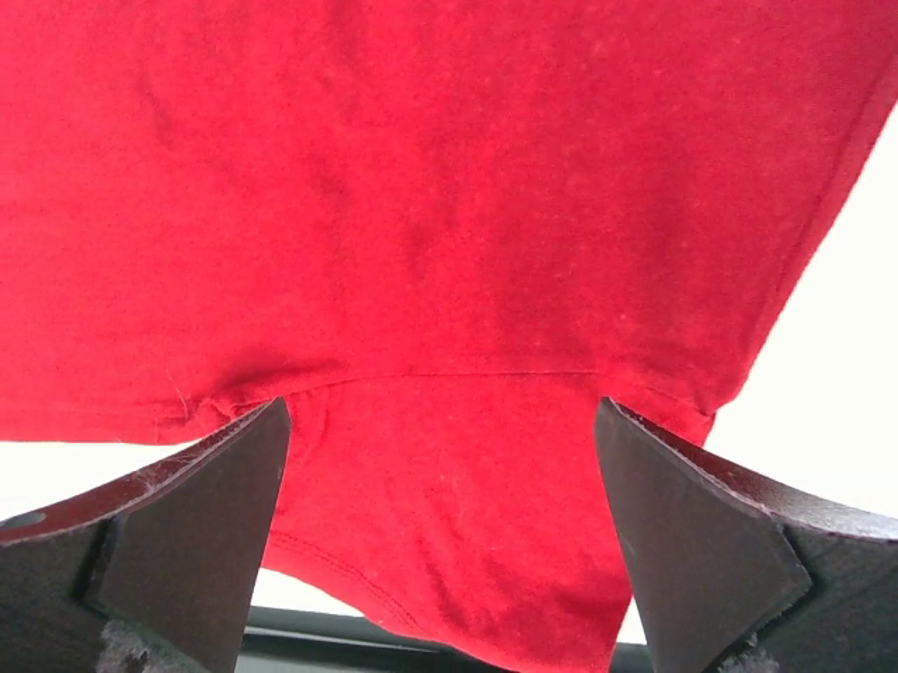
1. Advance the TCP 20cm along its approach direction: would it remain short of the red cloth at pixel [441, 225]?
no
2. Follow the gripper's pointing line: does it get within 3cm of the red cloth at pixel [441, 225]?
yes
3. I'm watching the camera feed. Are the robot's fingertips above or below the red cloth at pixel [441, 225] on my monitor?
below
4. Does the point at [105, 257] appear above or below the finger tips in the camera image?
above
